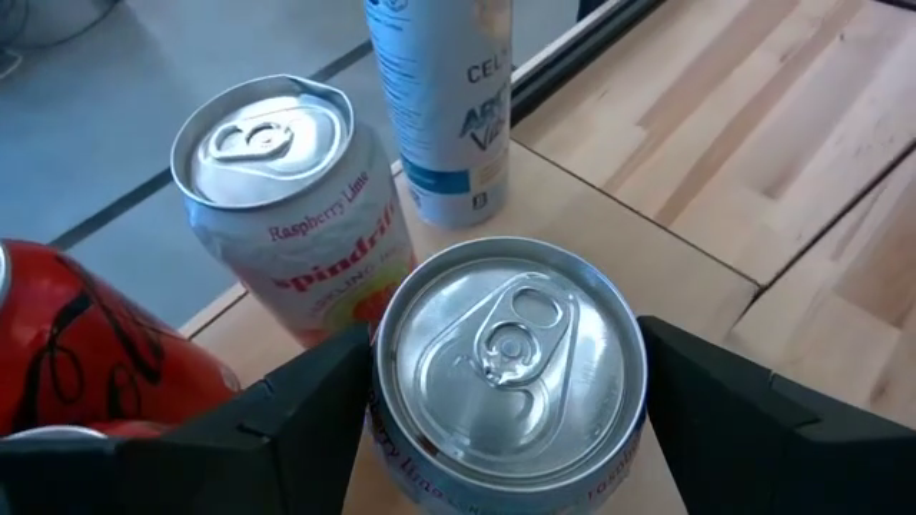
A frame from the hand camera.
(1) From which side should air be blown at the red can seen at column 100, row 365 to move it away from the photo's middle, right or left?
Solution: right
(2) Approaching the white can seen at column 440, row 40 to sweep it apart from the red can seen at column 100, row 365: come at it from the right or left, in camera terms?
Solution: left
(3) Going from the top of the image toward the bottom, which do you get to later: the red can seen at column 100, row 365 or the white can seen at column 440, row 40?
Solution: the red can
